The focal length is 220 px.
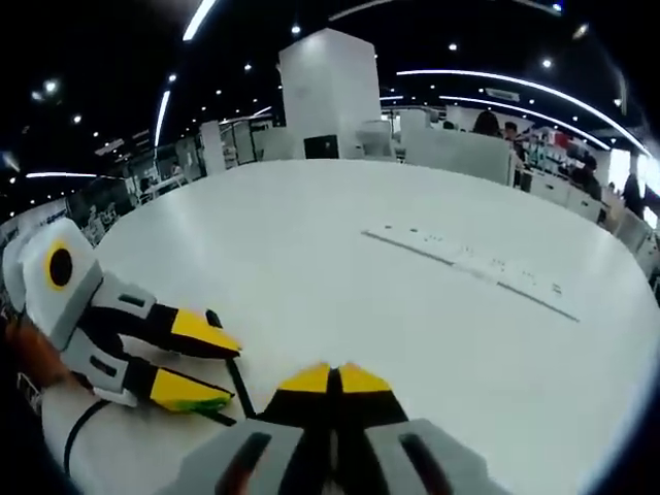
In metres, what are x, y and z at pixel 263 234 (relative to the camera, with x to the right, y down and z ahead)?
(-0.102, -0.039, 0.306)

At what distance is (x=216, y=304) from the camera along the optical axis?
0.612 ft

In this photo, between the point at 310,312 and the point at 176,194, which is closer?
the point at 310,312

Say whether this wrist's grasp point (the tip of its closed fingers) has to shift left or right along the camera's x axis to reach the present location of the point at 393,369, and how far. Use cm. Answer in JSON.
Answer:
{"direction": "right", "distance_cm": 2.7}

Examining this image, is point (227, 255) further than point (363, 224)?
No

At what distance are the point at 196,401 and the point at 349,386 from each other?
86 mm

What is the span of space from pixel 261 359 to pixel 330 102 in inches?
109.80

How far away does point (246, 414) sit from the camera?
97mm

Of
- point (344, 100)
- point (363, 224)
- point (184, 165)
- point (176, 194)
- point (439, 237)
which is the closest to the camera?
point (439, 237)

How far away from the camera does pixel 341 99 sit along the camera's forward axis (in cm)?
211.6

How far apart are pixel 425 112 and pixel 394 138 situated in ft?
1.663

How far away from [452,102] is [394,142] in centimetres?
493.7

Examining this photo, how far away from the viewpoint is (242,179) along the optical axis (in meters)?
0.776

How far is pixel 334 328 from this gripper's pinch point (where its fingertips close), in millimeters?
30

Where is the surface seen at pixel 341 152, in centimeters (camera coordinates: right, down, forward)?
(11.4, -135.0, 244.2)

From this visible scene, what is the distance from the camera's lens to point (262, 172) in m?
0.867

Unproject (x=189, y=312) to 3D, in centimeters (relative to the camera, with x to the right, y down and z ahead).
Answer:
(-9.7, 3.5, 12.0)

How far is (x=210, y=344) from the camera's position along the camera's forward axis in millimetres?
114

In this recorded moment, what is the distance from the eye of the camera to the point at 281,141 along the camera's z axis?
2.916 m

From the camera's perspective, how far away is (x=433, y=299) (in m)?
0.168

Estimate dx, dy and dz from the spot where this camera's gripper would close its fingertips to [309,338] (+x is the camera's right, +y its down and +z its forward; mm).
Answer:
(-28, 1, 22)

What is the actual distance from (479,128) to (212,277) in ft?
6.736

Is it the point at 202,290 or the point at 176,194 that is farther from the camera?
the point at 176,194

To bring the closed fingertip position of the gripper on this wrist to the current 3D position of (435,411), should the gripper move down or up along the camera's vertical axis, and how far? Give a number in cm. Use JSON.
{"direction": "down", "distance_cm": 3.1}

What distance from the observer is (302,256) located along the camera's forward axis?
246 millimetres

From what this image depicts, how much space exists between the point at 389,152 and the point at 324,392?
246.7cm

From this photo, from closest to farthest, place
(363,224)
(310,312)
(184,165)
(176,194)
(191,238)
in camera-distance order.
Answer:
(310,312)
(363,224)
(191,238)
(176,194)
(184,165)
